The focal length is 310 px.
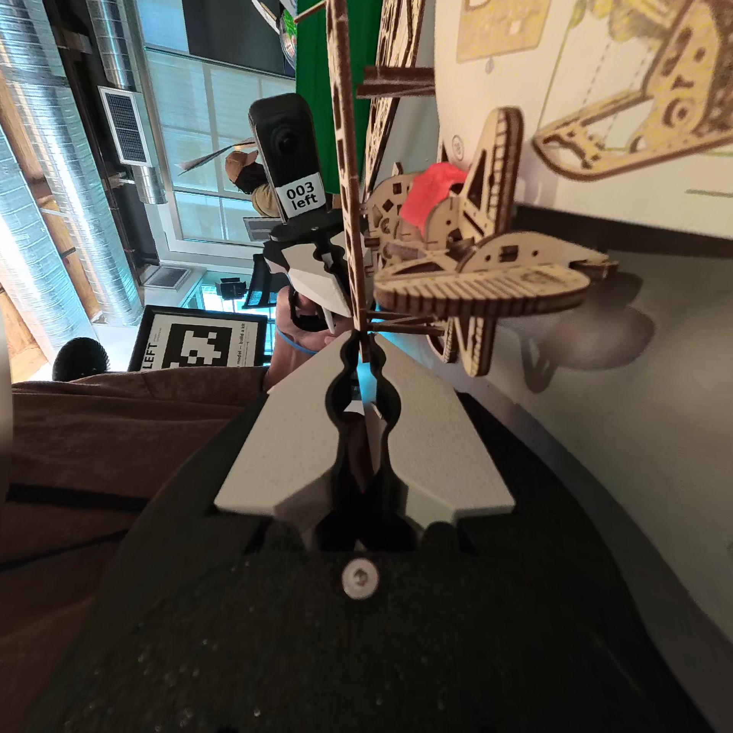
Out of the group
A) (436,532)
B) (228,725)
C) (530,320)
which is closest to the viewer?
(228,725)

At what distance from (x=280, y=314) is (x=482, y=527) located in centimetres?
26.6

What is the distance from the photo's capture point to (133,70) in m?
3.365

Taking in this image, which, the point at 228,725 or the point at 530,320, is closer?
the point at 228,725

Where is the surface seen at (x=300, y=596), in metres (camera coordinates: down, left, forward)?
(0.036, 0.010, 0.048)

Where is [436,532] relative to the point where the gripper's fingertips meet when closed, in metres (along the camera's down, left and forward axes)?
(0.047, -0.014, -0.093)

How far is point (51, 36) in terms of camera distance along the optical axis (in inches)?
91.18

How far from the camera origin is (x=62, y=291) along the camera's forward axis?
2678mm

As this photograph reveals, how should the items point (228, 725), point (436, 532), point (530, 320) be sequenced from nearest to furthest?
point (228, 725) < point (436, 532) < point (530, 320)

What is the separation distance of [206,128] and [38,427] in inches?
219.24

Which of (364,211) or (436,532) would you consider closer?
(436,532)

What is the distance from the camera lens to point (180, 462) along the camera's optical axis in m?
0.334

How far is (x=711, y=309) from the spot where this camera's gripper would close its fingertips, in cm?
11.5

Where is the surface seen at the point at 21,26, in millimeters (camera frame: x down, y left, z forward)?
(-2366, 2398, 2140)

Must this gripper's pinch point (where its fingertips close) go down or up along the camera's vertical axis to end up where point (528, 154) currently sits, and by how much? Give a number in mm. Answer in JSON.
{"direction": "up", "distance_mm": 37}

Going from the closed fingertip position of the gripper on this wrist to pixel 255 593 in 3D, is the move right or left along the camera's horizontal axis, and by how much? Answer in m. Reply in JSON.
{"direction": "left", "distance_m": 0.016}

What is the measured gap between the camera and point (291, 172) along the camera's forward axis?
0.251 meters

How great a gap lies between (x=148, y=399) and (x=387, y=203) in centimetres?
40.7

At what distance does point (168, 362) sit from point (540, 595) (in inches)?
35.49

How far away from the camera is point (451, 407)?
0.090 m

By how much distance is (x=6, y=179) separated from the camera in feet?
7.085

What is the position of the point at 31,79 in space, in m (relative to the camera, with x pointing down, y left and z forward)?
(-2.125, 2.478, 2.278)

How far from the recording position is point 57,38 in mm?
2879

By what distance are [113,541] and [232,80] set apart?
561.2cm

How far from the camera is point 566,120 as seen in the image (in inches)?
2.68

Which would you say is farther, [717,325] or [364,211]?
[364,211]

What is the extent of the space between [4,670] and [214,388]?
291mm
